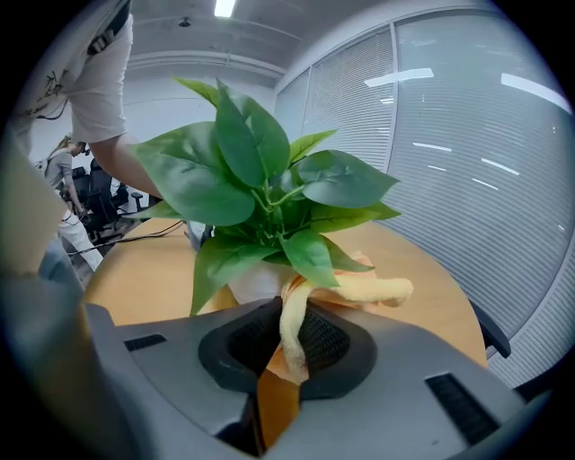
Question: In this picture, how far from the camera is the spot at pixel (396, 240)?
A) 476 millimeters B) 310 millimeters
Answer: A)

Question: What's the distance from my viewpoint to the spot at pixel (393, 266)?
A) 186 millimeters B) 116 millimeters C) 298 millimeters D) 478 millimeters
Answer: C)

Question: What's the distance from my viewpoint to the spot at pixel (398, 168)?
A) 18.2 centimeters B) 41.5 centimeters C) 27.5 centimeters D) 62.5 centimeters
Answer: D)

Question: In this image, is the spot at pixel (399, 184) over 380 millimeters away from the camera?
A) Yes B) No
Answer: A)

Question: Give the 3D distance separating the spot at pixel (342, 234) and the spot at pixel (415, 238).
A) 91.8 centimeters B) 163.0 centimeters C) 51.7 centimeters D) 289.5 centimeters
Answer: C)

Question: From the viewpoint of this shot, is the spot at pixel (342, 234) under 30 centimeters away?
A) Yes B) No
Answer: B)

